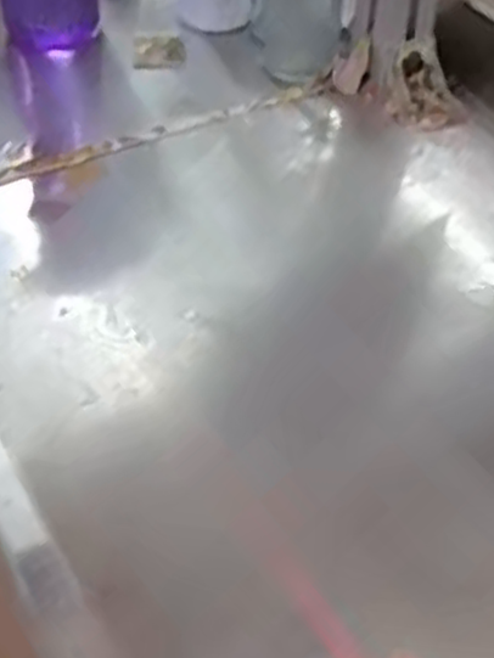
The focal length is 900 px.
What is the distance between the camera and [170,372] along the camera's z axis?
18.68 inches

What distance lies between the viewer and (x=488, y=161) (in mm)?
590

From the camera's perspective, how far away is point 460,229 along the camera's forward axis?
0.552 meters

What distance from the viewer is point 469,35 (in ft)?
2.166

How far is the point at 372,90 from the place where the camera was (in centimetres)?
64.0

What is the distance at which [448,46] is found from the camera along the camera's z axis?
0.675m

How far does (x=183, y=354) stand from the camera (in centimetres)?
47.7
